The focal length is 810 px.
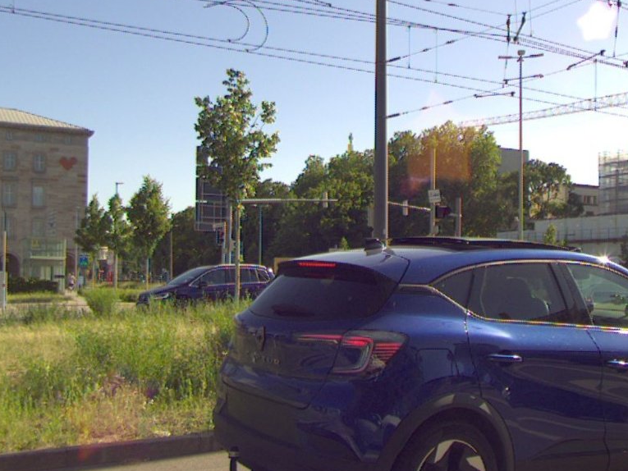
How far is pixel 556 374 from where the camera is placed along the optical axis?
14.9 ft

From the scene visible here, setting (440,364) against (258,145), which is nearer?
(440,364)

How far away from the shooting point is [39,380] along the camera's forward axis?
23.7 feet

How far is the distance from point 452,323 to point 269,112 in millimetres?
16843

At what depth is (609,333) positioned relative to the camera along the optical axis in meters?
4.90

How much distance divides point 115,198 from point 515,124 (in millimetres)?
24793

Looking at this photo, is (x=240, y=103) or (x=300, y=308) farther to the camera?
(x=240, y=103)

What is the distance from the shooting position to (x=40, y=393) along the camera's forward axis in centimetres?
717

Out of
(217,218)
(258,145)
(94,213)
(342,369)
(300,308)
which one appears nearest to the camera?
(342,369)

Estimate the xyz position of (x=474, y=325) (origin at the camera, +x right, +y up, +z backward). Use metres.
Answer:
(0.85, -0.46, -4.29)

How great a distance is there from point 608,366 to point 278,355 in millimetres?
2024

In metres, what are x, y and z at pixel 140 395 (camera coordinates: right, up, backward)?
(-1.64, -1.47, -7.63)

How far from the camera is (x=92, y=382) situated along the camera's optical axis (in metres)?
7.54

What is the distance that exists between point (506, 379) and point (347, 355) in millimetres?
960

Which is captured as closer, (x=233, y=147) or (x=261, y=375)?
(x=261, y=375)

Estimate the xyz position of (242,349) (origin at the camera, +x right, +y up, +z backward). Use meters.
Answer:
(-0.40, -0.63, -4.57)

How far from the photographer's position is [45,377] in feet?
24.0

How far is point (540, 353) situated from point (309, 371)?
134cm

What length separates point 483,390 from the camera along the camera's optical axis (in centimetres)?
419

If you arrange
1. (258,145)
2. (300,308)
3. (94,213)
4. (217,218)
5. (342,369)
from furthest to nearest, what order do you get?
(94,213), (217,218), (258,145), (300,308), (342,369)

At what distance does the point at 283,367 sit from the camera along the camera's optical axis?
4207 mm

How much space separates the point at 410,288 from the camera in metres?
4.20

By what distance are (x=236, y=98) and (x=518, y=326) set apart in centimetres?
1717
